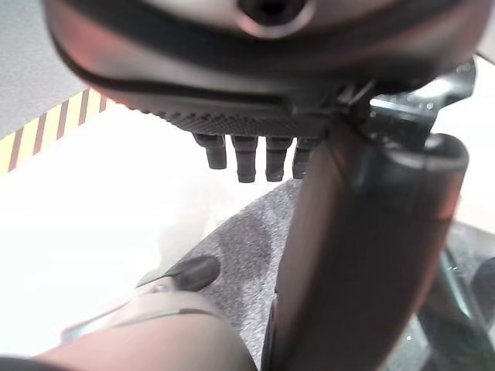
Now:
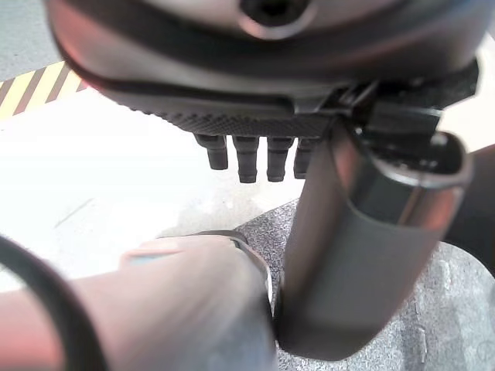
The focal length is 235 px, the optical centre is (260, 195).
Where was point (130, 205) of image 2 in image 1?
[68, 276]
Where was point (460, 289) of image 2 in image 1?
hidden
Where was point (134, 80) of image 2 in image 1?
on the gripper
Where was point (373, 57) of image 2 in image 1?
on the gripper
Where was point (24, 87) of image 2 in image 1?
out of view
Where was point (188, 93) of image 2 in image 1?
on the gripper
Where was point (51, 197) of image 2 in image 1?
out of view
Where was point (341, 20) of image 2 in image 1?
on the gripper
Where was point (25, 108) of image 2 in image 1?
out of view
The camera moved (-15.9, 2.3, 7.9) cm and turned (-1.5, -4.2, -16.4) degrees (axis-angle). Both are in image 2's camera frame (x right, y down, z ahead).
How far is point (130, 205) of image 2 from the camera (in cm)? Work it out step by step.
In image 1: (68, 276)
Lens distortion: small
Corrected for the turn = (68, 276) rotated by (1.5, 4.2, 16.4) degrees = (83, 214)
Disparity in x = 83 − 130 = -47 px
Pixels from centre = 83 − 260 = -177 px
Depth = (focal length × move right − pixels from centre × move ahead) / disparity = (235 × (-15.9) − (-177) × 7.9) / (-47) = (-3736.5 − (-1398.3)) / (-47) = -2338.2 / (-47) = 49.7 cm
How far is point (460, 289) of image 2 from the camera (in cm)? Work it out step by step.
In image 1: hidden, so can't triangulate
Depth ≈ 65.5 cm
